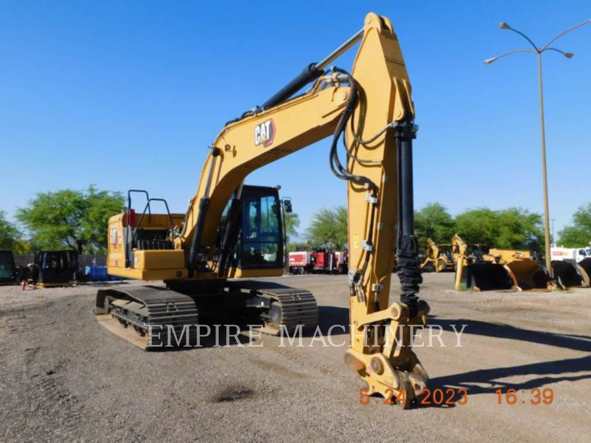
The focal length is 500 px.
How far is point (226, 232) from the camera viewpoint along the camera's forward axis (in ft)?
33.5

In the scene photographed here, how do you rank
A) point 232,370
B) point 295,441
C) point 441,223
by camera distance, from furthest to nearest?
point 441,223
point 232,370
point 295,441

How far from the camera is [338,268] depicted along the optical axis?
37.8 m

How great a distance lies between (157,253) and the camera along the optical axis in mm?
9719

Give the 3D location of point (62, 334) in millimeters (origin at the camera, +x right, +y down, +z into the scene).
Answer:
(-4669, 2255, 9992)

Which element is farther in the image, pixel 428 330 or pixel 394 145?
pixel 428 330

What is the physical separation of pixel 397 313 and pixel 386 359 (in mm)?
506

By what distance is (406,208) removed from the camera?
532 centimetres

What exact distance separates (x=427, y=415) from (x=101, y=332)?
757 centimetres

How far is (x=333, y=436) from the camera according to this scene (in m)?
4.41

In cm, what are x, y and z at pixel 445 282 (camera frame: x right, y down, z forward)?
(734, 300, 2442)

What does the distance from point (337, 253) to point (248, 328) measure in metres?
27.9

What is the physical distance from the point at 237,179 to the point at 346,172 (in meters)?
3.83

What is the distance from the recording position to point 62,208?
47531 millimetres

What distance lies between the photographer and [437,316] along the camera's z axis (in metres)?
12.3

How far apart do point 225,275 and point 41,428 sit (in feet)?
19.0

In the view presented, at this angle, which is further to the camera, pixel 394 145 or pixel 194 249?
pixel 194 249

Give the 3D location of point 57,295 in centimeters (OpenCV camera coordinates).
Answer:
(-957, 299, 2006)

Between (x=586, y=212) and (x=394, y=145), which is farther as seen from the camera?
(x=586, y=212)

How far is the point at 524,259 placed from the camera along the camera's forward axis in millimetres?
20578

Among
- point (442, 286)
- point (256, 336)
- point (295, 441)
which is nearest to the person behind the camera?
point (295, 441)

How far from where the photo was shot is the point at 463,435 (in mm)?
4359

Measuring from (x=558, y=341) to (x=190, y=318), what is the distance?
6467 mm
